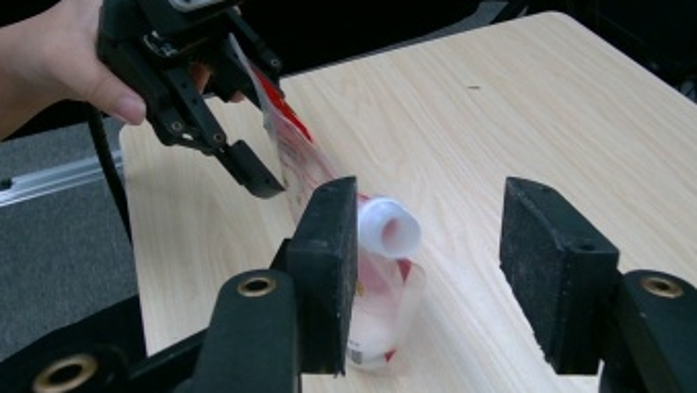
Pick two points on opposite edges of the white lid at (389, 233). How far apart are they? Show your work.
Real size ~ 2.1 cm
Edges: (389, 198), (389, 258)
Size in pixels = 258 - 198 = 60 px
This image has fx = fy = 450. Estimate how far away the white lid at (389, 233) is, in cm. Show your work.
Distance = focal length * real size / size in pixels = 450 * 2.1 / 60 = 15.8 cm
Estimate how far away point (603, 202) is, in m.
0.407
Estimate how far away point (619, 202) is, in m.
0.408
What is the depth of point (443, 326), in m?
0.330
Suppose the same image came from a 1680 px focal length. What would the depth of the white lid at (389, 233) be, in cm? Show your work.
Distance = focal length * real size / size in pixels = 1680 * 2.1 / 60 = 58.8 cm
